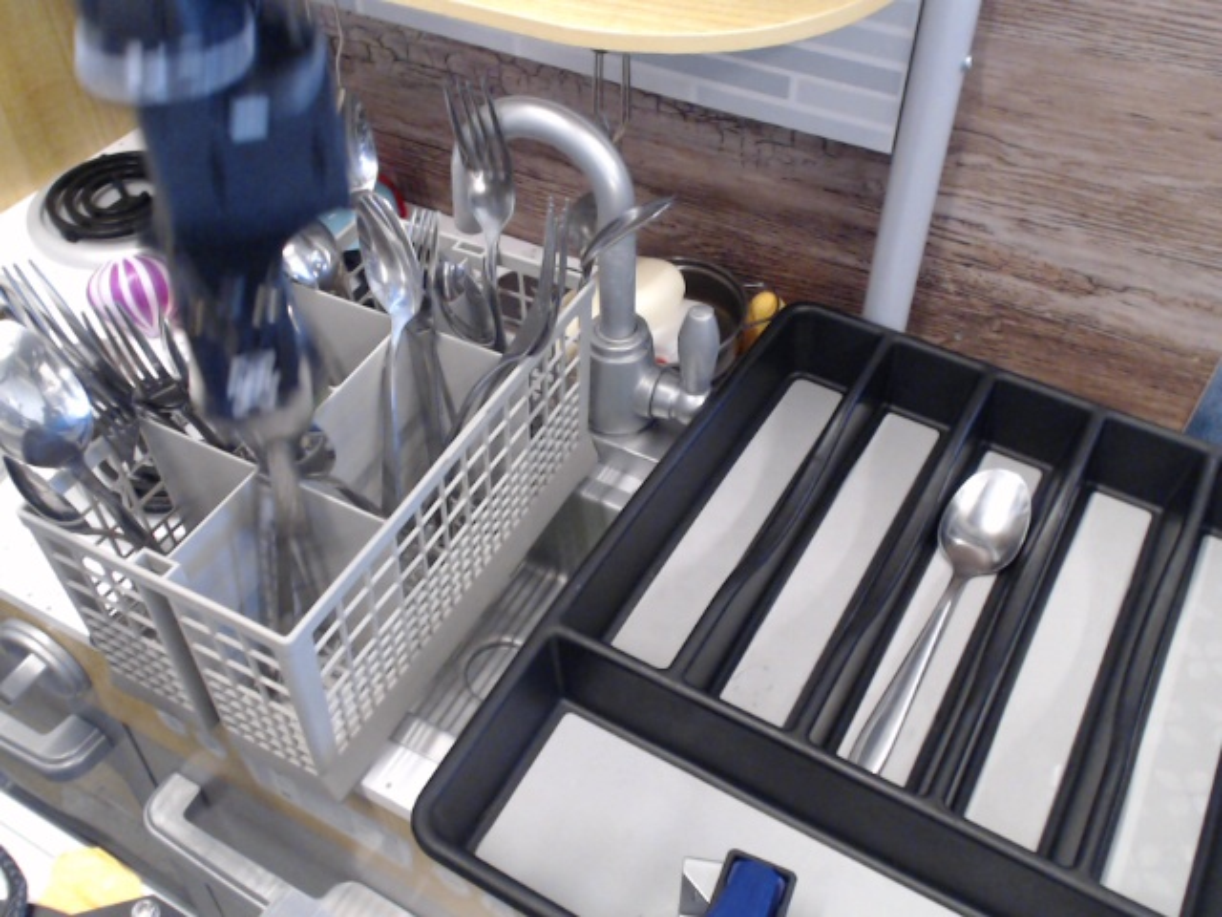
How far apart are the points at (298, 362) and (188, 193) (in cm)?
6.0
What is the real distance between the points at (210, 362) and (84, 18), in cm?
9.1
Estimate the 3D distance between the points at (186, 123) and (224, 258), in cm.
3.2
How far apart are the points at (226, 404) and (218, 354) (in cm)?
1.5
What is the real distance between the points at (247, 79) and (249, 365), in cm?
6.7
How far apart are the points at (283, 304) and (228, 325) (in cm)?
3.4
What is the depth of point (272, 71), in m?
0.272
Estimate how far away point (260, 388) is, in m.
0.289
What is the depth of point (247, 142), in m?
0.281
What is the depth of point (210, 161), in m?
0.281
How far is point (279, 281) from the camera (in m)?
0.304
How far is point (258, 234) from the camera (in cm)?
29.0
